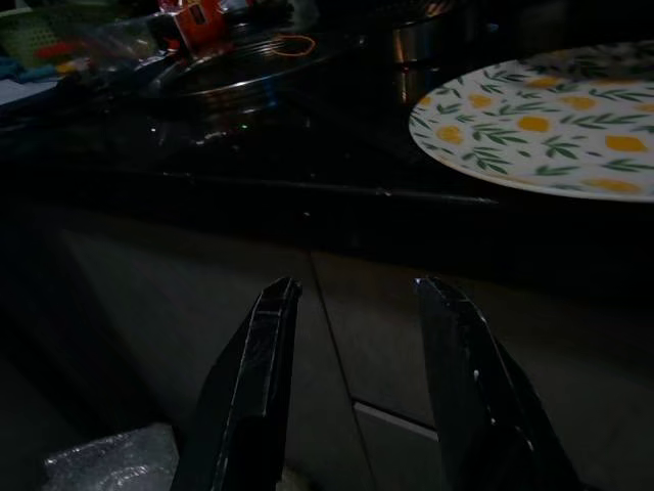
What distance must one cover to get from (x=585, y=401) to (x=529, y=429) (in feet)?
0.675

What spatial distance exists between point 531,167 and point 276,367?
0.155 m

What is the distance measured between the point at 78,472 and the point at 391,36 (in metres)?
0.632

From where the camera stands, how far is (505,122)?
227 millimetres

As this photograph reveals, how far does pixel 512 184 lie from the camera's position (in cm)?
15.6

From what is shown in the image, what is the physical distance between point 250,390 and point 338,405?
13.44 inches

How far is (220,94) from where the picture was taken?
391 millimetres

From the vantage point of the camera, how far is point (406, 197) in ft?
0.631

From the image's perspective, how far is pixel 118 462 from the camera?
533mm

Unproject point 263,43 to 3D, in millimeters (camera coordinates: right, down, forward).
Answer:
(-74, -219, 462)

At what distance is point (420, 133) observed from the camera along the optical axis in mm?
207

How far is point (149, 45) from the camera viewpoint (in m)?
0.509

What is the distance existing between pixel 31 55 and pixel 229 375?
93.9 cm

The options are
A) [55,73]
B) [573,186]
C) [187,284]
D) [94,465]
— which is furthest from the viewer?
[55,73]

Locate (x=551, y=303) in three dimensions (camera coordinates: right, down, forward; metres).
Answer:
(0.108, 0.031, 0.202)

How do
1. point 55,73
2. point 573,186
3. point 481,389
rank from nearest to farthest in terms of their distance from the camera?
point 481,389 < point 573,186 < point 55,73

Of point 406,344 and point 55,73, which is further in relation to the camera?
point 55,73

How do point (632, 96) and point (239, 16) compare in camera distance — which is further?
point (239, 16)

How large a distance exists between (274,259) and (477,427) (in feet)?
0.790

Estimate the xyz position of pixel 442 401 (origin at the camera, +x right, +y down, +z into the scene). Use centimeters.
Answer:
(2.4, 3.3, 8.6)

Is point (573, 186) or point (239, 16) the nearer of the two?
point (573, 186)

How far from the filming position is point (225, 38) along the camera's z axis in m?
0.507

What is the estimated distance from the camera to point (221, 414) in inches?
2.59
